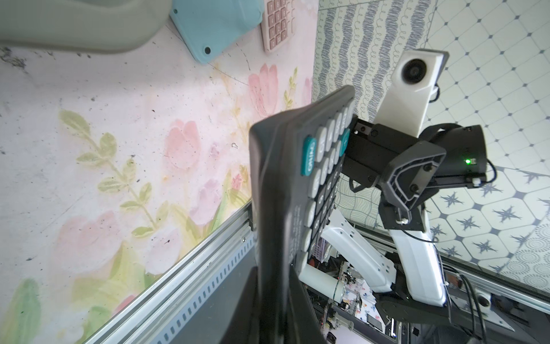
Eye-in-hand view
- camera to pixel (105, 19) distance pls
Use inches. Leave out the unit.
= 2.7
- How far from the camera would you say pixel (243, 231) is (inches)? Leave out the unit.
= 17.5
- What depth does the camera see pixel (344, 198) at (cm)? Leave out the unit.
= 76.1
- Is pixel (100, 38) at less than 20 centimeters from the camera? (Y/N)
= Y
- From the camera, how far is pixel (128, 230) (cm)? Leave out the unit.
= 23.2
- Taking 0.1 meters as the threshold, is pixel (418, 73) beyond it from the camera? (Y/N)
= Y
